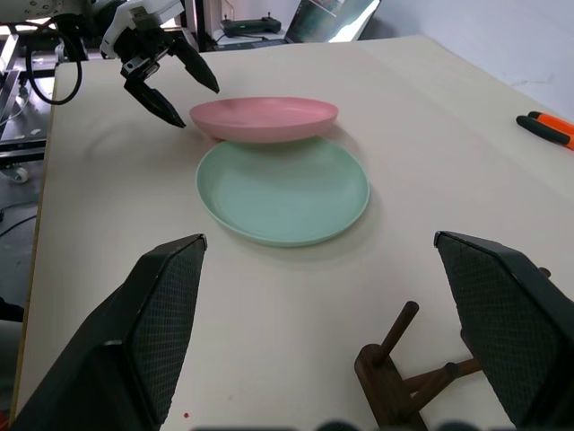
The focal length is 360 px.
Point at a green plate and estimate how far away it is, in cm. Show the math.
Pixel: (293, 193)
Endpoints: (200, 197), (369, 188)
Size in pixels = √((369 - 200)² + (197 - 188)²) = 169 px
Physical size ≈ 18.3 cm
Distance = focal length · physical size / size in pixels = 360 · 18.3 / 169 = 39.0 cm
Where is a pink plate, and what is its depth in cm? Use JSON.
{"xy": [249, 114], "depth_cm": 49.0}
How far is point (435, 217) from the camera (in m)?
0.380
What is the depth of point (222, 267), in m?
0.317
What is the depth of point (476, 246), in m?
0.084
